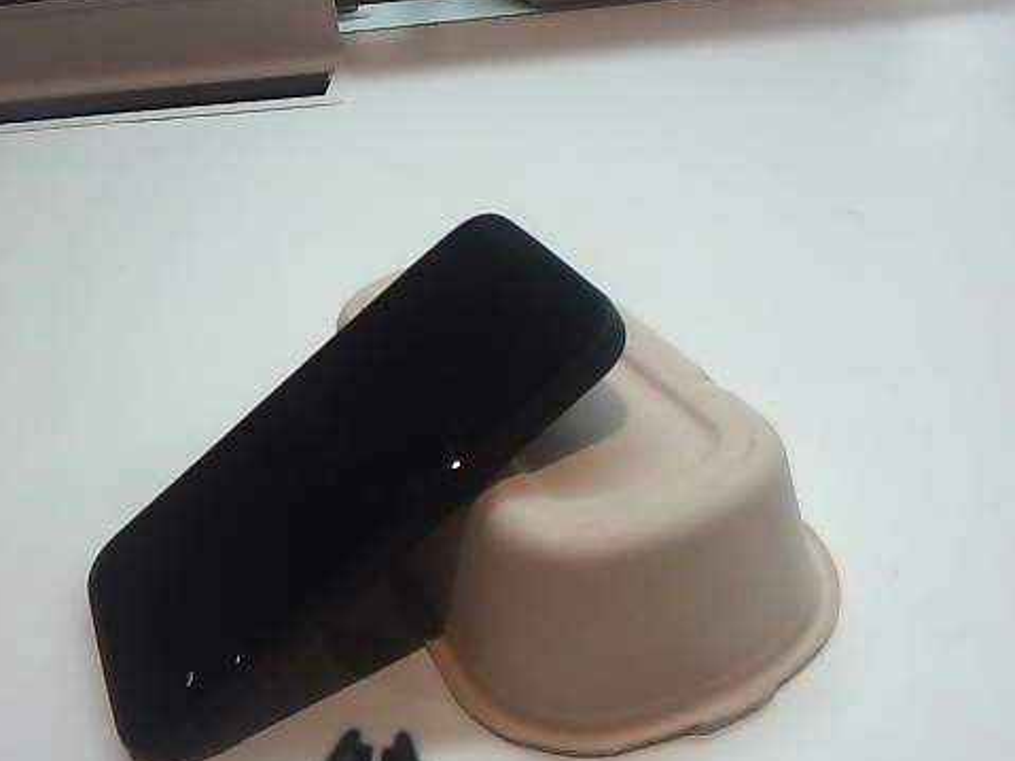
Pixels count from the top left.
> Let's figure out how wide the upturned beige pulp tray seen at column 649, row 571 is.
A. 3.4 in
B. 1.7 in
A
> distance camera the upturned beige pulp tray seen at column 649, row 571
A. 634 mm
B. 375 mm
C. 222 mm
C
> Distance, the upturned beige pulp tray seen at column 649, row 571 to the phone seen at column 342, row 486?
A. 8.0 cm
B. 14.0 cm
A
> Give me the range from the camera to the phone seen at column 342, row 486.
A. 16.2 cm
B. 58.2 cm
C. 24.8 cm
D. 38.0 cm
C
